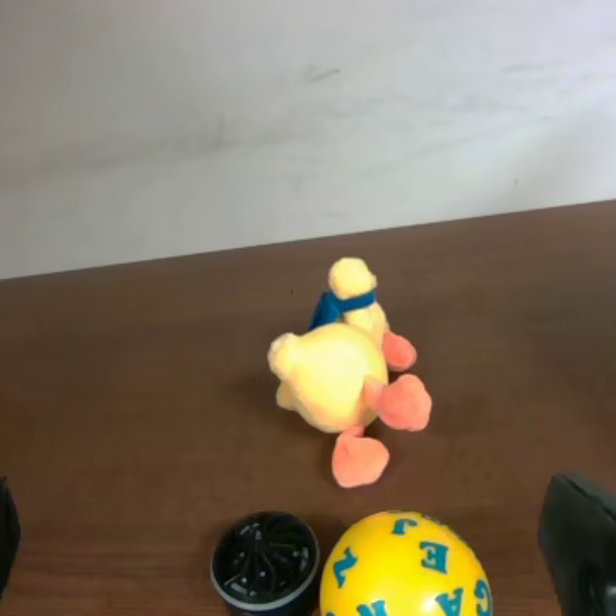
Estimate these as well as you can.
Question: If the image were mirrored left-to-right, which side would the yellow lettered ball be on relative to the black round cap at pixel (x=266, y=560), left or right?
Answer: left

Question: Does nudging the black round cap at pixel (x=266, y=560) toward the right edge of the picture mean closing in on the yellow lettered ball sideways?
Answer: yes

